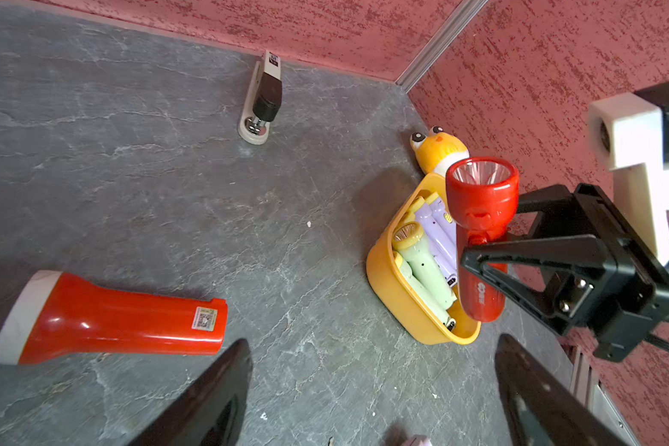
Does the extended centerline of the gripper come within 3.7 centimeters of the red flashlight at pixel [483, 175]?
nope
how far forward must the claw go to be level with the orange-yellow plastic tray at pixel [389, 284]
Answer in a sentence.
The fingertips would come level with the orange-yellow plastic tray at pixel [389, 284] after a forward move of 19.0 centimeters.
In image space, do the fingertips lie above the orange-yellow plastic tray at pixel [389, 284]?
Nope.
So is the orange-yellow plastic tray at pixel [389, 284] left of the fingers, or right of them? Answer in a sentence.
To center on the orange-yellow plastic tray at pixel [389, 284], the arm must translate right.
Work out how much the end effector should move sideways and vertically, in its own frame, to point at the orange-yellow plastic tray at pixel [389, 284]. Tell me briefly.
The gripper should go 1.9 centimeters right and 15.8 centimeters down.
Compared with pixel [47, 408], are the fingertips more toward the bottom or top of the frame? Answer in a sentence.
The fingertips are nearer the top of the frame than pixel [47, 408].
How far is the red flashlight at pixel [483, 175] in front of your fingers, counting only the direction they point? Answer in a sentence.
The forward offset of the red flashlight at pixel [483, 175] from the gripper's fingertips along the gripper's axis is 11.8 centimeters.
